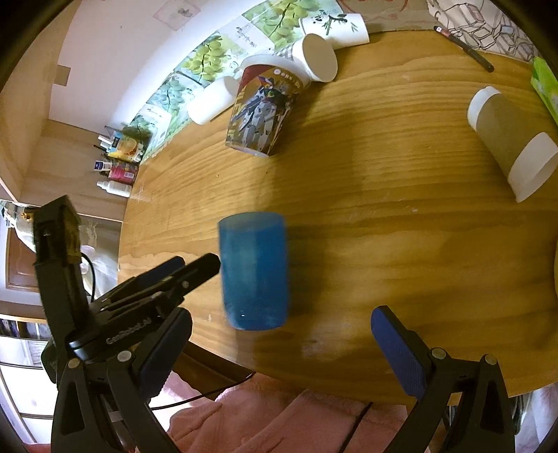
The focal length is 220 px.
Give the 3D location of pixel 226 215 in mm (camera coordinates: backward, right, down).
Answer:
(-280, -74, -41)

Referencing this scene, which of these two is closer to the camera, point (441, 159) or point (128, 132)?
point (441, 159)

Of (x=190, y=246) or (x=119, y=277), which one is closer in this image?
(x=190, y=246)

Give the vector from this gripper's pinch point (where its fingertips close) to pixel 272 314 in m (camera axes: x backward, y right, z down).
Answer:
(-0.052, -0.010, 0.023)

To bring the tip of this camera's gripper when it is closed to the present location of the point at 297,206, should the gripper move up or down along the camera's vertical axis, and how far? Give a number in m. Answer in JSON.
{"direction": "up", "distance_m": 0.078}

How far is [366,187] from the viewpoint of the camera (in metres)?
0.18

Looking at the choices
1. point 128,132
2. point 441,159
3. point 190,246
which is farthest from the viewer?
point 128,132

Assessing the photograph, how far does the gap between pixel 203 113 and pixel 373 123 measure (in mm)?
285

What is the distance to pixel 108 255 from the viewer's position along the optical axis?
0.62 meters

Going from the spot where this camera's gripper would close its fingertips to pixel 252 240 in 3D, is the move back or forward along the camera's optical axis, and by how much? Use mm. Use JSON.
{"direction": "forward", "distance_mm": 50}

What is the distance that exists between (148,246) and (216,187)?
0.26 metres

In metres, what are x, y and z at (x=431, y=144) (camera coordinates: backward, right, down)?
(-0.148, 0.139, -0.095)

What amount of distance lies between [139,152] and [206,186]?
1.573ft

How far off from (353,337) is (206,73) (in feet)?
1.86

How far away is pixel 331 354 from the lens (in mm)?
182

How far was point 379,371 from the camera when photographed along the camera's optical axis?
0.15 metres

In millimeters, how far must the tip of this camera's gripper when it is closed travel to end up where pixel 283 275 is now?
59

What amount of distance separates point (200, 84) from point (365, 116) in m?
0.43

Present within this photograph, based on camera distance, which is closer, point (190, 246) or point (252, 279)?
point (252, 279)

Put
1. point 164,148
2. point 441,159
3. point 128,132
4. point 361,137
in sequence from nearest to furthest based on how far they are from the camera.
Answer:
point 441,159, point 361,137, point 164,148, point 128,132

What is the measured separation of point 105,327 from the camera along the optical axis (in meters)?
0.08

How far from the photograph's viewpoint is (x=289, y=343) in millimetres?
208

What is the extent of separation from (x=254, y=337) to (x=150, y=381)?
7.17 inches

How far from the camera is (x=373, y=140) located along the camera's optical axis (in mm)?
181

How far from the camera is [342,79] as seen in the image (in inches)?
8.02

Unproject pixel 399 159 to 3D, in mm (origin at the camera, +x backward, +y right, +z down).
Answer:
(-166, 108, -80)

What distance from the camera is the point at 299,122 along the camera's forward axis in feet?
0.76
